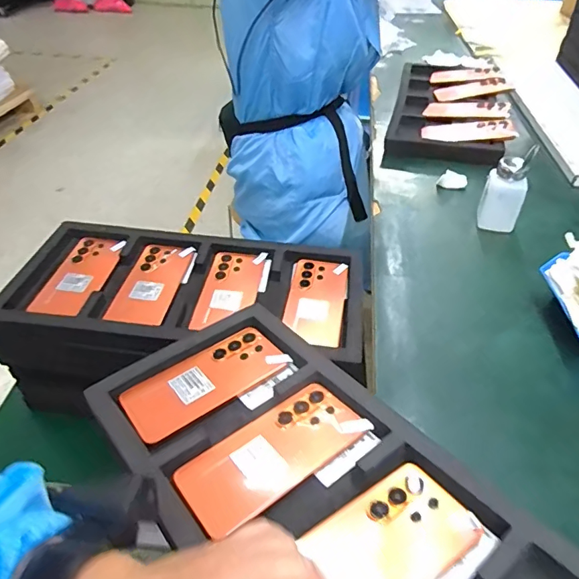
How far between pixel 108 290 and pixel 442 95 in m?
0.897

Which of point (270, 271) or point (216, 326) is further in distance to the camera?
point (270, 271)

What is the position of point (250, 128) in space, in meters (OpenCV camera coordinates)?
(-0.091, -0.380, 1.061)

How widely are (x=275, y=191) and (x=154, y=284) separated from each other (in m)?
0.504

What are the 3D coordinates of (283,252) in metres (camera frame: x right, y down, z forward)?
(-0.009, -0.056, 0.695)

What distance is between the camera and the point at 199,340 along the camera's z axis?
0.516 m

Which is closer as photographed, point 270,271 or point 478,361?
point 478,361

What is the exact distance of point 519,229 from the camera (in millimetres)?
720

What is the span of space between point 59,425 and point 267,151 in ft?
2.297

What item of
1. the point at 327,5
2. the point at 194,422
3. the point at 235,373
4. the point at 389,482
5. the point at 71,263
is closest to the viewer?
the point at 389,482

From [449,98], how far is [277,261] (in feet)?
2.241

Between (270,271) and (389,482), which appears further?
(270,271)

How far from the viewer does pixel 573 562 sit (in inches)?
12.49

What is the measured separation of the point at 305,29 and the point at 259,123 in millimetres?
231

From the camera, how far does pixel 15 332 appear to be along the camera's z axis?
0.585 m

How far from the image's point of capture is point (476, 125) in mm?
910

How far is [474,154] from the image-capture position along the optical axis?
0.865m

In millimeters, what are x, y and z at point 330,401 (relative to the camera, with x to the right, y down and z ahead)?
(41, 111, 450)

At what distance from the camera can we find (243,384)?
0.478 m

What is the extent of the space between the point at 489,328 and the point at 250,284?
1.067ft

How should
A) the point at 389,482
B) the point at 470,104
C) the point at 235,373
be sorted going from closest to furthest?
1. the point at 389,482
2. the point at 235,373
3. the point at 470,104

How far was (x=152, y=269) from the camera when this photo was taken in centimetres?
66.9

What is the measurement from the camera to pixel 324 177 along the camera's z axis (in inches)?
41.05
